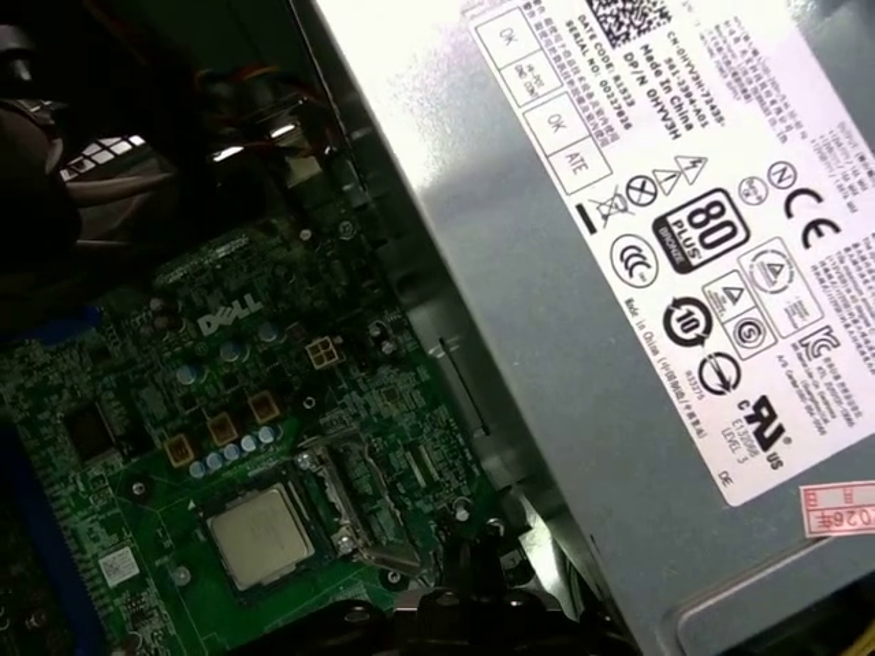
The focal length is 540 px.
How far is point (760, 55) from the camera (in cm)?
7.6
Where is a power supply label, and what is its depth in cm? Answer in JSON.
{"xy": [708, 163], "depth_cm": 7.6}
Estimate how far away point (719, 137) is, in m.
0.076
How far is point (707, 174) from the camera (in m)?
0.076
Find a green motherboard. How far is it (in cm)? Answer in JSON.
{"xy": [250, 454], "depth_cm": 21.3}
